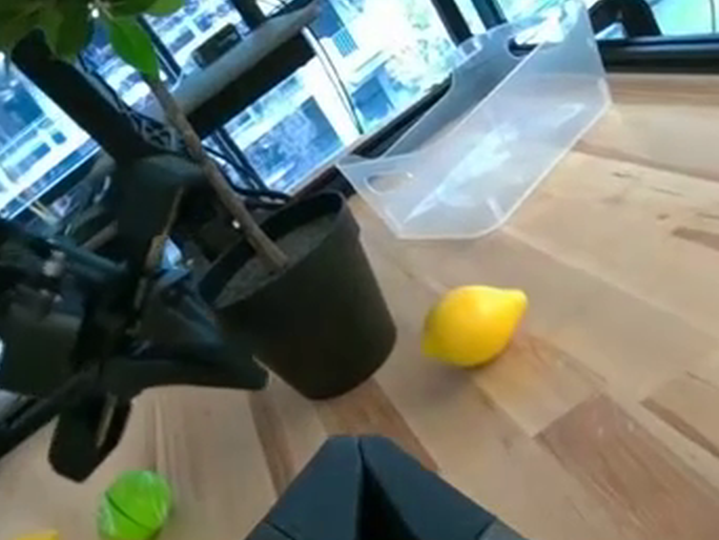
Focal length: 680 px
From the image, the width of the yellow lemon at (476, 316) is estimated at 0.05 metres.
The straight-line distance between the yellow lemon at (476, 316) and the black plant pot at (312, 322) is 0.10 metres.
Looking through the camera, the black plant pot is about 0.41 metres away.
